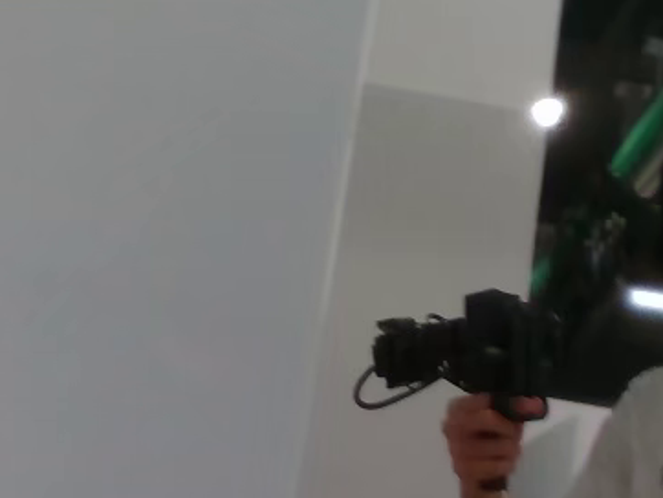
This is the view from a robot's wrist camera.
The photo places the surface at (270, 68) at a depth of 89.4 cm.
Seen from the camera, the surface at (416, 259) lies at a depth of 191.0 cm.
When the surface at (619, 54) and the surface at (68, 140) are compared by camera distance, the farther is the surface at (619, 54).
